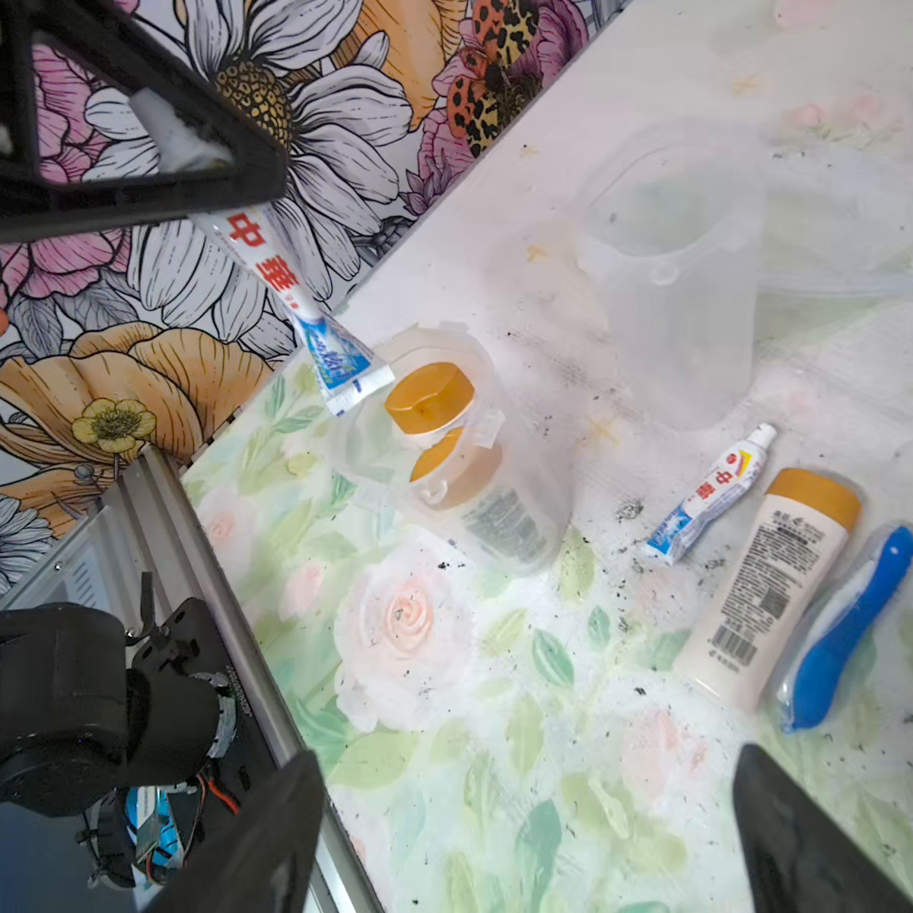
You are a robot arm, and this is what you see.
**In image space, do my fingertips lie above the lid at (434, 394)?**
no

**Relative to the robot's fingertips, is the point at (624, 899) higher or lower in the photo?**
lower

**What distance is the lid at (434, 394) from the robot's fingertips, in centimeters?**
17.4

